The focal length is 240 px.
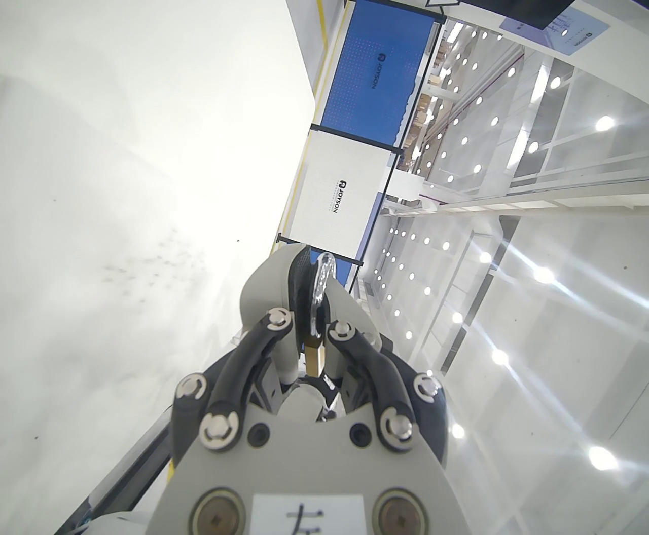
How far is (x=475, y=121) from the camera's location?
7.107 metres

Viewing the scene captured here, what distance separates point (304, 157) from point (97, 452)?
3160mm

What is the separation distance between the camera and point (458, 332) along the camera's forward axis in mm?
6712

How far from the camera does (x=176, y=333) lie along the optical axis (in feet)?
1.018

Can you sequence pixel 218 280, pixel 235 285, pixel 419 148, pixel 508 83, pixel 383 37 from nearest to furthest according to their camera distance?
pixel 218 280, pixel 235 285, pixel 383 37, pixel 508 83, pixel 419 148

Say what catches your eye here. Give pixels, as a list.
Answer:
- silver shackle (323,280)

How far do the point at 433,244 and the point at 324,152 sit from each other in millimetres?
6397

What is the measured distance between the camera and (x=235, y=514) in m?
0.054

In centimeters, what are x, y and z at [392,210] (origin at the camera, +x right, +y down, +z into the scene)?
(288.5, -213.2, 908.2)

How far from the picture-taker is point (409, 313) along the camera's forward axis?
27.113 ft

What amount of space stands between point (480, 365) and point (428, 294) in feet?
8.636

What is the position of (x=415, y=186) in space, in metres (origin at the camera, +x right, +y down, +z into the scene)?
(3.182, -2.604, 7.718)

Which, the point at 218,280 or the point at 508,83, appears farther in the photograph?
the point at 508,83

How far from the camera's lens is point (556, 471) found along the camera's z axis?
3711mm

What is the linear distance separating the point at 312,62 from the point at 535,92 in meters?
6.687

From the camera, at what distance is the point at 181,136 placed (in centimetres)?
20.4

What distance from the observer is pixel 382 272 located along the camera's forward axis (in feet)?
31.966

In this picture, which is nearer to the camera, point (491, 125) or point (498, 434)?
point (498, 434)
